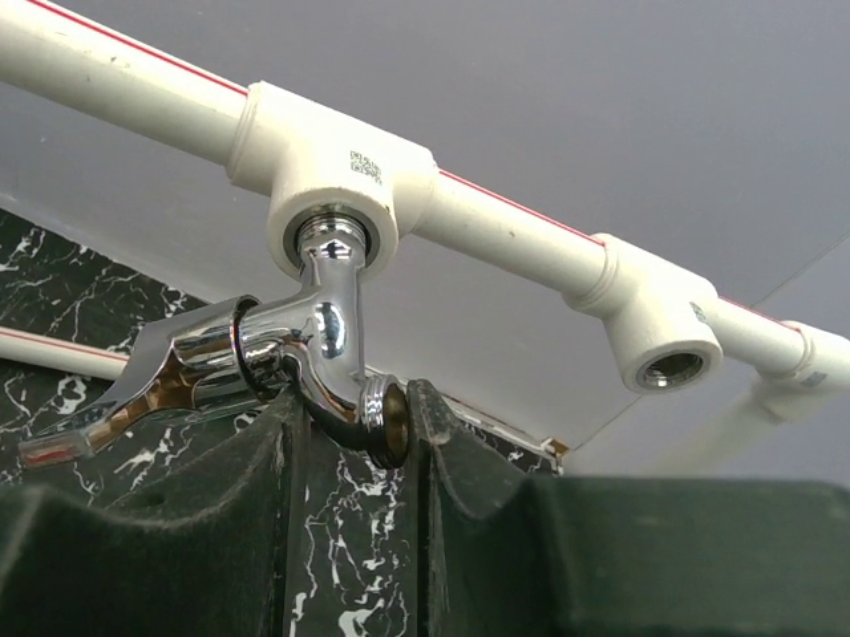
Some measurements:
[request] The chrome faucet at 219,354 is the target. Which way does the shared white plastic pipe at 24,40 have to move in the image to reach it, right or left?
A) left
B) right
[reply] B
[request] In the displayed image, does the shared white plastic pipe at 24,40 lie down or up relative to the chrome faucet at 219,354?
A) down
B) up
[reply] B
